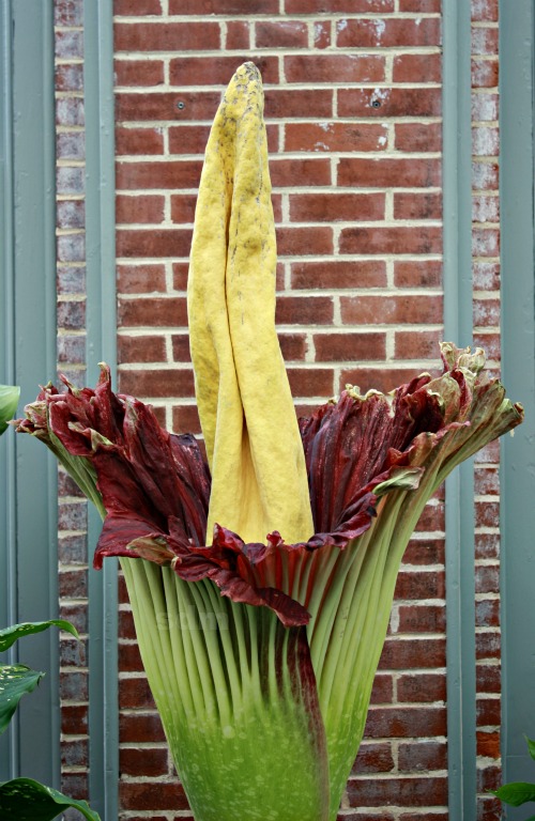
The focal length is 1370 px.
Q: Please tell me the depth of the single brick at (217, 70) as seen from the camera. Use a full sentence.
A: The range from the camera to the single brick at (217, 70) is 2.578 metres.
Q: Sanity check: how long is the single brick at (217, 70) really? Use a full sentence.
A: The overall length of the single brick at (217, 70) works out to 0.203 metres.
